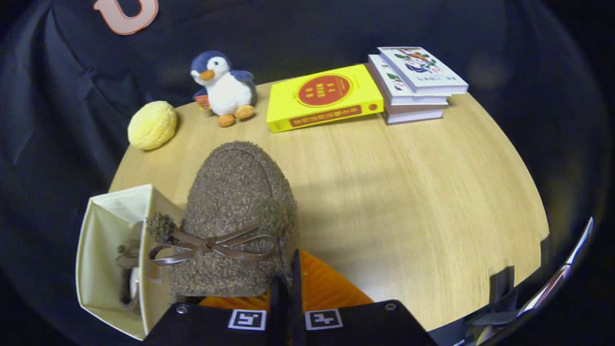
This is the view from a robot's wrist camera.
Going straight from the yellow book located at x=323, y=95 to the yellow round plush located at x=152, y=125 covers forty-seven centimetres.
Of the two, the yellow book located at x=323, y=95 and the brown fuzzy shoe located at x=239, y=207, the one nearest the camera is the brown fuzzy shoe.
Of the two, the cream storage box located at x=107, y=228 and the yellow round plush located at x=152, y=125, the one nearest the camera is the cream storage box.
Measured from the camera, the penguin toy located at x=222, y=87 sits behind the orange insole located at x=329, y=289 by thirty-nine centimetres.
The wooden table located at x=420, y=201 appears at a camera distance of thirty-six centimetres.
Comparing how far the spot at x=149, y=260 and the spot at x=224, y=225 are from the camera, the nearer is the spot at x=224, y=225.
